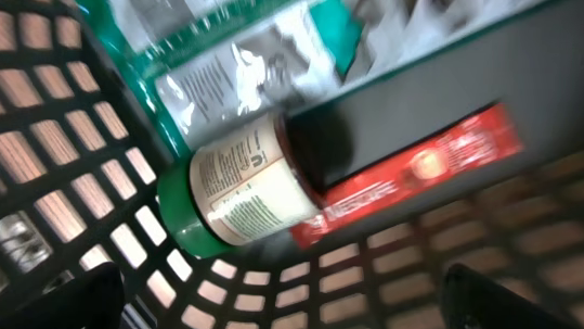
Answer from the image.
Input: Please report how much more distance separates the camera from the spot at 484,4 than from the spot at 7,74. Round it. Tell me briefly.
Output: About 3 cm further away.
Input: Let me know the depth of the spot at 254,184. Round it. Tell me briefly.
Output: The camera is 18 cm from the spot at 254,184.
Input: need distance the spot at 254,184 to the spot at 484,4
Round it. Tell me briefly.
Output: Looks like 16 cm.
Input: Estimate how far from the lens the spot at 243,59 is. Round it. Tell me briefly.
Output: I'd estimate 21 cm.
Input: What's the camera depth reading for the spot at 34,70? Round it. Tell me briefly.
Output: It's about 18 cm away.
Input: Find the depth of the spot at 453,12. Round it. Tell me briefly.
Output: 20 cm, roughly.
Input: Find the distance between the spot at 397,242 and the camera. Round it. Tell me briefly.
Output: 22 cm, roughly.
